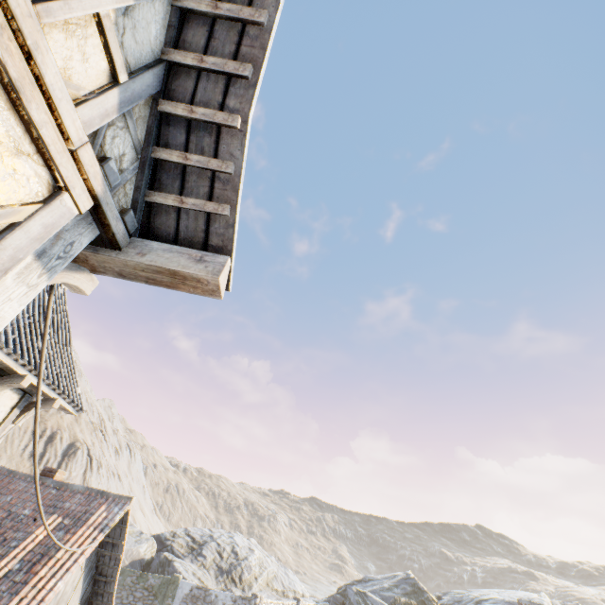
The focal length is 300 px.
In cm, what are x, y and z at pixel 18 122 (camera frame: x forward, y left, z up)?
(149, 140, 89)

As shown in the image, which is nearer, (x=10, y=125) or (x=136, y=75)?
(x=10, y=125)

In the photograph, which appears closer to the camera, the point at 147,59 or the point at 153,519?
the point at 147,59

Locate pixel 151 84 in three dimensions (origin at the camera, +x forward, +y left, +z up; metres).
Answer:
(2.27, 1.13, 1.63)

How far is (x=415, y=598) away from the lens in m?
30.1

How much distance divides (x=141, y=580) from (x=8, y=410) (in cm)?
2510

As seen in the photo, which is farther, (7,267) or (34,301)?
(34,301)

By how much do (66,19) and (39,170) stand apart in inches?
31.3

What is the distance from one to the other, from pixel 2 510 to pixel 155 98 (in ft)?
37.7

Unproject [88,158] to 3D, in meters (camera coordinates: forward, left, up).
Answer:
(1.82, 1.29, 0.87)

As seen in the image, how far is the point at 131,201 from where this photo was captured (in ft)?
7.84

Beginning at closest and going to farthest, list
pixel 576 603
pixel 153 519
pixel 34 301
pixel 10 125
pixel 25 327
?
pixel 10 125 < pixel 25 327 < pixel 34 301 < pixel 576 603 < pixel 153 519

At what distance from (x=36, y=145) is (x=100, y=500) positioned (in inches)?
434

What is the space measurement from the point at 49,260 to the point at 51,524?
10.1m

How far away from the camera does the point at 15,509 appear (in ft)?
27.1

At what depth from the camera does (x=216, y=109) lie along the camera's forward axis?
2.41m

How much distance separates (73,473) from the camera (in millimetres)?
45250

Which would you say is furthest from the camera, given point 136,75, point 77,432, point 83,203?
point 77,432

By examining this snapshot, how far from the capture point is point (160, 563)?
24531 millimetres

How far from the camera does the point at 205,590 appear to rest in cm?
2155

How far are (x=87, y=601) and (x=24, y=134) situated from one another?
1406 cm

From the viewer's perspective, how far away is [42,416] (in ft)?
167

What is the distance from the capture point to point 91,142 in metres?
1.90
